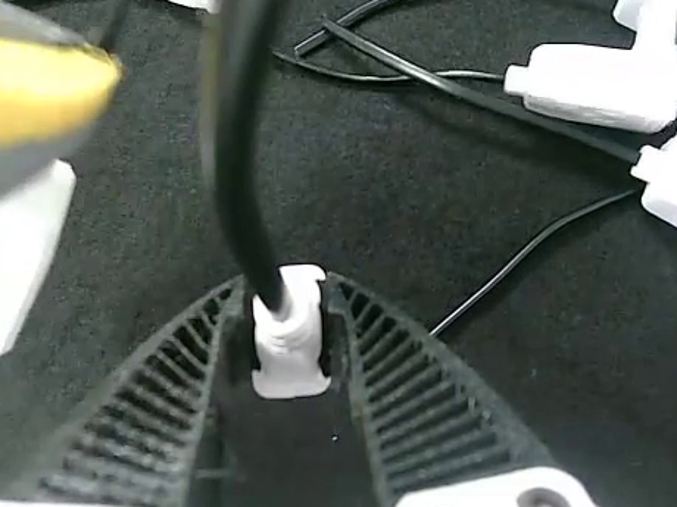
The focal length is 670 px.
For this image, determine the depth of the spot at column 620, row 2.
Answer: 24.9 centimetres
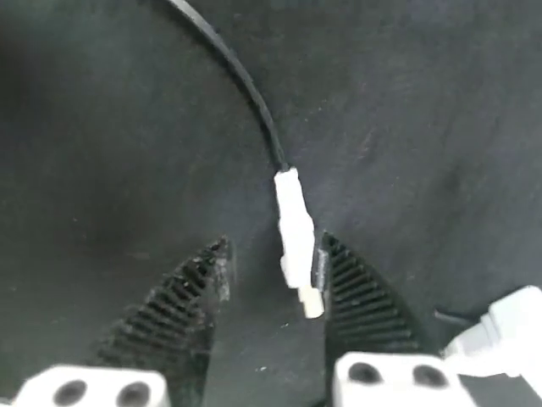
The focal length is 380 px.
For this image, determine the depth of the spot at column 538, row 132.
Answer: 13.6 centimetres
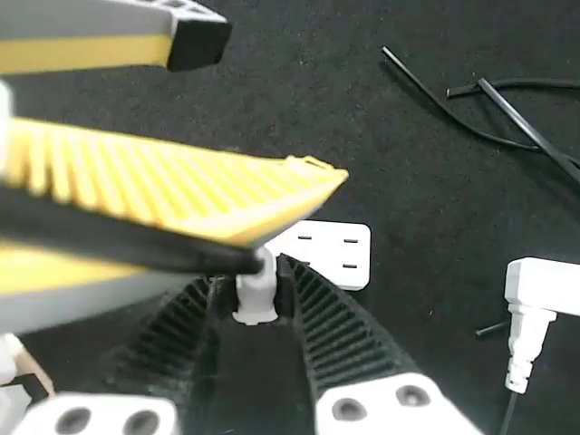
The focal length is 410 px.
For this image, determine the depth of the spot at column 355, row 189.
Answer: 21.9 centimetres
